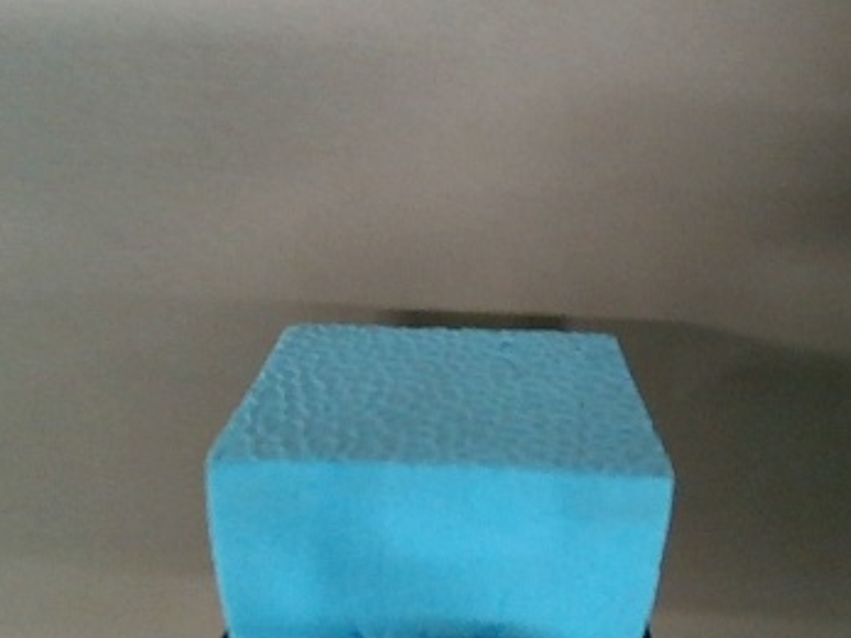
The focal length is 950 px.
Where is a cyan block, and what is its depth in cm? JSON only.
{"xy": [437, 504], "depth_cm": 11.9}
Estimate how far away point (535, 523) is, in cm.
12.1
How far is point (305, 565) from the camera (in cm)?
12.1
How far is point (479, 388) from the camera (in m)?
0.14
